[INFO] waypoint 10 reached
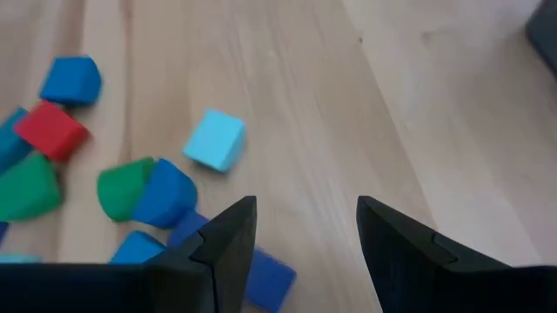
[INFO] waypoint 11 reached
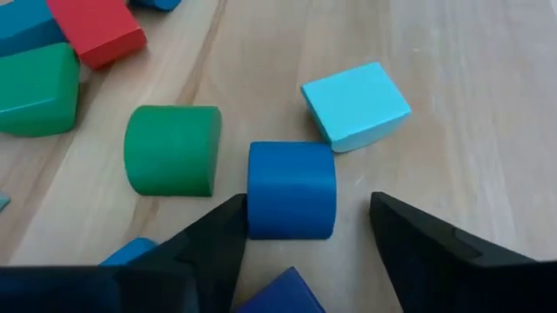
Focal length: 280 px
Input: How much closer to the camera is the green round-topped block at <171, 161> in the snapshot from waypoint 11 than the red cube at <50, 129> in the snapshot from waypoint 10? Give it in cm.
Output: 9.4 cm
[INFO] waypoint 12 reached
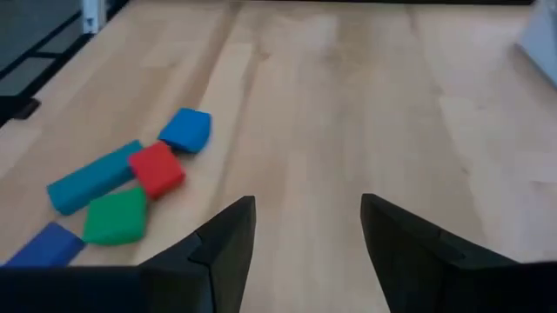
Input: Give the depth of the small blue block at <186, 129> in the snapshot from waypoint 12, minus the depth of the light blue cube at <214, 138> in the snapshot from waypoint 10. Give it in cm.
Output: 4.7 cm
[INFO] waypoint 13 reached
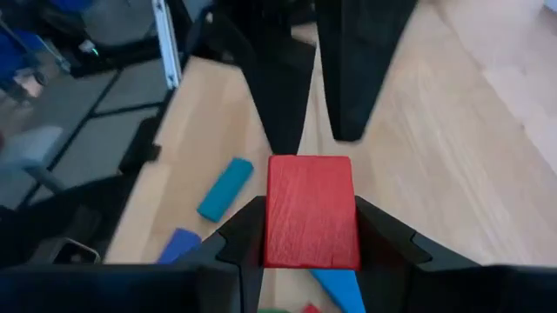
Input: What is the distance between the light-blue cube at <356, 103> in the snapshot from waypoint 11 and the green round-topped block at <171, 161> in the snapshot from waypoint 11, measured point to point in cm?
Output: 7.3 cm
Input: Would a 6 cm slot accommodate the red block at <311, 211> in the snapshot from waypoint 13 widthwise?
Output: Yep
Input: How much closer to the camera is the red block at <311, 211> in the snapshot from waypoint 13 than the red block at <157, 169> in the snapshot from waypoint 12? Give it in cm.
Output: 12.0 cm
